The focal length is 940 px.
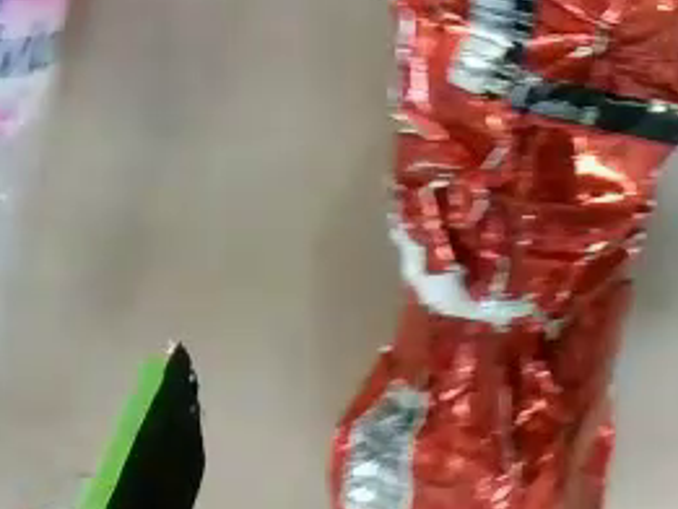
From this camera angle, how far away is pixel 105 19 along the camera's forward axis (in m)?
0.182

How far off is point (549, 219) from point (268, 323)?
0.081 metres

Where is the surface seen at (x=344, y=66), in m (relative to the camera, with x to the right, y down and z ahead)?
(0.001, -0.036, 0.180)

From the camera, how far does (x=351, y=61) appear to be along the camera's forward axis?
7.08 inches

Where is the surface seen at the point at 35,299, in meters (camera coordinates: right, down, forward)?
(-0.068, 0.011, 0.205)

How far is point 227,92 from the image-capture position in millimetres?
185

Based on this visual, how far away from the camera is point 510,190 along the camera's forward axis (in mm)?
136

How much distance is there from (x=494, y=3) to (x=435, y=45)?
0.011 metres

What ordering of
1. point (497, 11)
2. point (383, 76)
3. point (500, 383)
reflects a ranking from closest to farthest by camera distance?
point (497, 11)
point (500, 383)
point (383, 76)

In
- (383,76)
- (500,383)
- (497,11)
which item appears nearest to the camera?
(497,11)

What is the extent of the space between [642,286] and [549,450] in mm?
54

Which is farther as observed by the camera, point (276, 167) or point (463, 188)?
point (276, 167)

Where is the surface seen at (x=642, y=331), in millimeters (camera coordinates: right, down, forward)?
(64, 17, 193)

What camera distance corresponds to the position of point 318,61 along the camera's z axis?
181 mm

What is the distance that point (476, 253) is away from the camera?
0.458ft

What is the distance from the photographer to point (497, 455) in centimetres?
15.2

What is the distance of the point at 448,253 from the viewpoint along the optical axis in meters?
0.141

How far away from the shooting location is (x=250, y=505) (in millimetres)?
218

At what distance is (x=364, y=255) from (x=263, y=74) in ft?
0.139

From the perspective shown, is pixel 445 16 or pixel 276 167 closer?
pixel 445 16

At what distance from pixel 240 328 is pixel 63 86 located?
0.063m

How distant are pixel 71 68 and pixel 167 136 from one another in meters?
0.025
